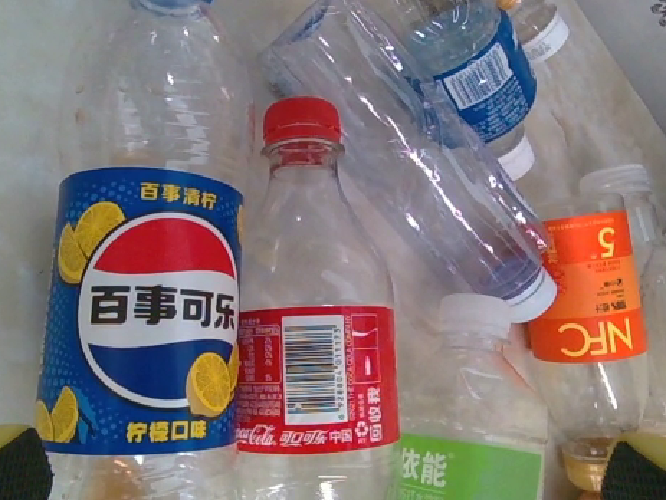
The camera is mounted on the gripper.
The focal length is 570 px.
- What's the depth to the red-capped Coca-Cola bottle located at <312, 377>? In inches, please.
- approximately 7.0 inches
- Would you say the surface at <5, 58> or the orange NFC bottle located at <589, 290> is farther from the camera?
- the orange NFC bottle located at <589, 290>
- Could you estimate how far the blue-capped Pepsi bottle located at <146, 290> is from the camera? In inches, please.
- approximately 5.9 inches
